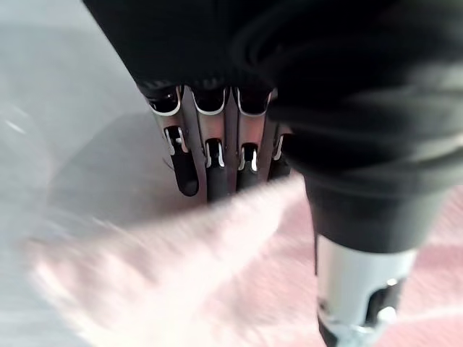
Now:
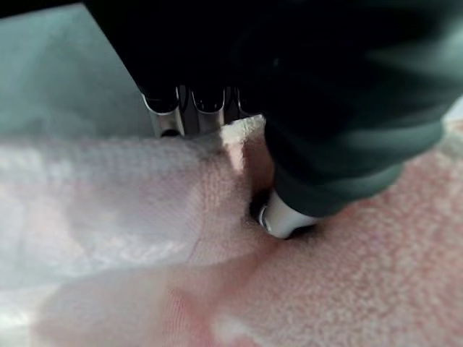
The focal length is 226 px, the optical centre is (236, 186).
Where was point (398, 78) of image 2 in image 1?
on the gripper
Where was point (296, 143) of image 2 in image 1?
on the gripper
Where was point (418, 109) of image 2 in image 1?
on the gripper
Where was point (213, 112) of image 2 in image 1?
moved
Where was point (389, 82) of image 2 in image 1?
on the gripper
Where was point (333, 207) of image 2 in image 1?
on the gripper
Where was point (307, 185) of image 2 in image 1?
on the gripper
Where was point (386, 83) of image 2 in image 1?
on the gripper
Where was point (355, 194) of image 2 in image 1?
on the gripper
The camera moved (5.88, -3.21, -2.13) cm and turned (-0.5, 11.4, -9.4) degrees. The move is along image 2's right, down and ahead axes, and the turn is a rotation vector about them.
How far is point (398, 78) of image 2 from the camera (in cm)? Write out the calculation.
In image 1: it moves with the camera, so can't triangulate
Estimated depth ≈ 4.5 cm
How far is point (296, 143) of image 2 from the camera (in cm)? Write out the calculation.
In image 1: it moves with the camera, so can't triangulate
Estimated depth ≈ 6.5 cm
